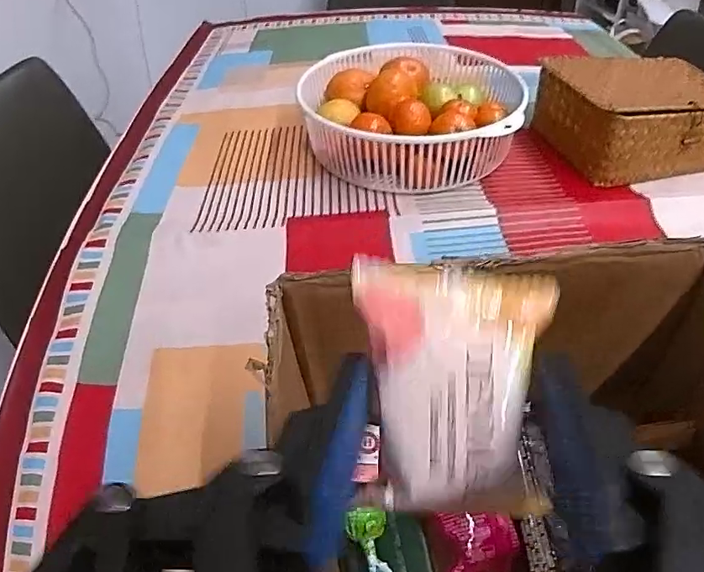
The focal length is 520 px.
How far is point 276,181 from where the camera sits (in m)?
0.54

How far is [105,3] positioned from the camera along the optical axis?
1382 millimetres

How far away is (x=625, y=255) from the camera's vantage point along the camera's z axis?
0.23 meters

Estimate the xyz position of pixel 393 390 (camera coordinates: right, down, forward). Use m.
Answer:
(0.008, 0.022, 0.105)

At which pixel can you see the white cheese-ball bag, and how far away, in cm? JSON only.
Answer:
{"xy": [453, 337], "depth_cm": 10.3}

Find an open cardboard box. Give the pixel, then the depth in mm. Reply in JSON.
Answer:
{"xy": [638, 303], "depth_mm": 248}

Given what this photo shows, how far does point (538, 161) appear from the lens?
21.51 inches

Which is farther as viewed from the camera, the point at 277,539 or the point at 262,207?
the point at 262,207

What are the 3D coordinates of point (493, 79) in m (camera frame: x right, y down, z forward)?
(0.168, -0.254, 0.581)

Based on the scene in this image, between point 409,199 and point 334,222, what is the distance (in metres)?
0.08

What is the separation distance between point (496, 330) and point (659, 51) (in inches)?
39.89

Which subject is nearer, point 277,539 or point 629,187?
point 277,539

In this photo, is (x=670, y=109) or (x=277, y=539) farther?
(x=670, y=109)

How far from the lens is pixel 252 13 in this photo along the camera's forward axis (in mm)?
1723

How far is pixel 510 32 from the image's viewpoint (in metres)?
0.89

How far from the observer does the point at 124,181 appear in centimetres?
55.7

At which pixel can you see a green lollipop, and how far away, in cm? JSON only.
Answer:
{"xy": [365, 526], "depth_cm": 25.3}

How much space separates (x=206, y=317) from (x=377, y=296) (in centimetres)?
32.9

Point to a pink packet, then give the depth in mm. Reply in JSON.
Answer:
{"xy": [470, 538], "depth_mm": 246}

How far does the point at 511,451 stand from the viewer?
3.87 inches

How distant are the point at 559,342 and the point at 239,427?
0.716 feet

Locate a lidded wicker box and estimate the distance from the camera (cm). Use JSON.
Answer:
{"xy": [638, 127], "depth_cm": 45.6}
